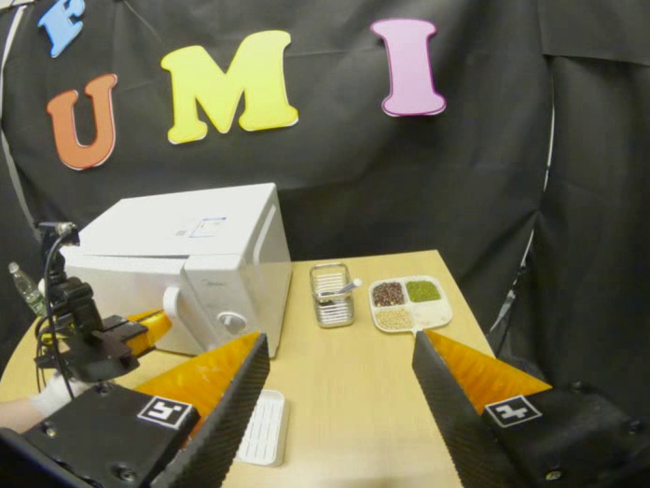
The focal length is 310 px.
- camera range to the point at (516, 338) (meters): 1.076
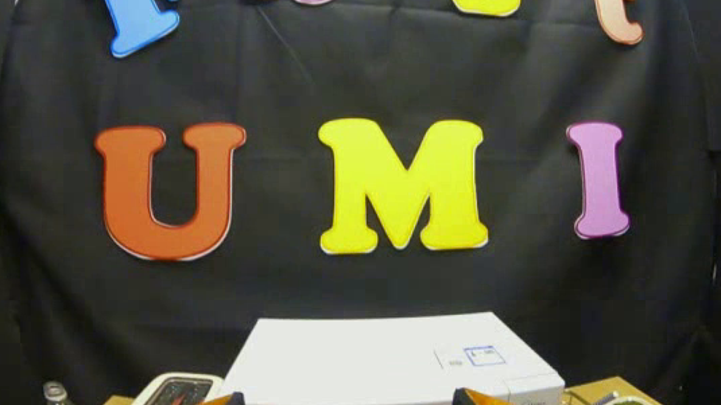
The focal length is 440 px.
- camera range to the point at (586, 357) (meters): 0.899
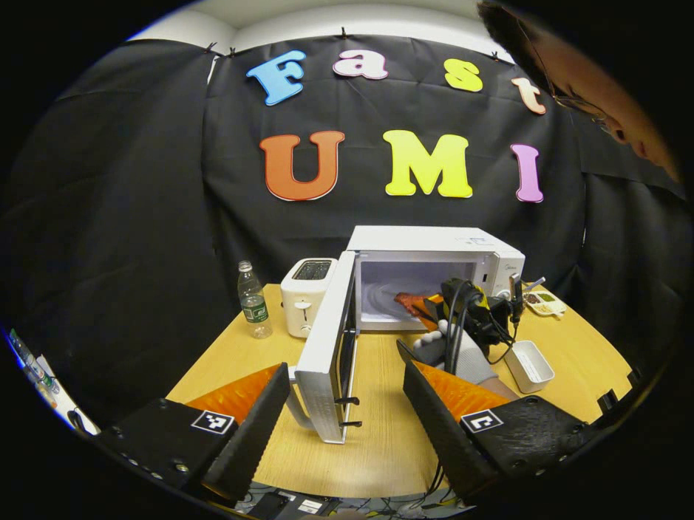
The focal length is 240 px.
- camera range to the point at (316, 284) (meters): 0.538
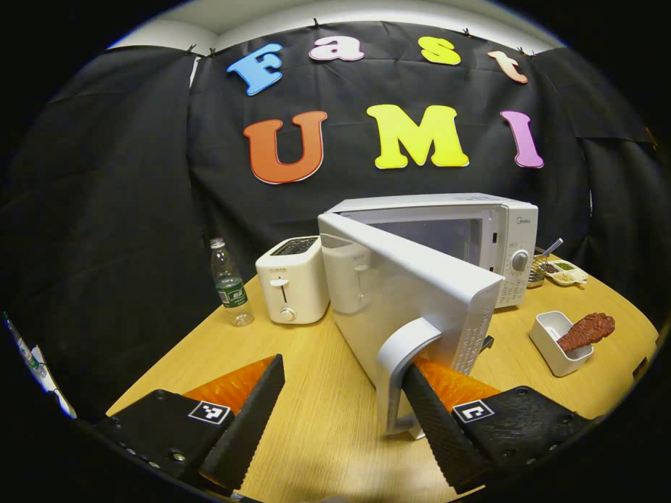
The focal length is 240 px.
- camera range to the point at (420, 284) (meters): 0.132
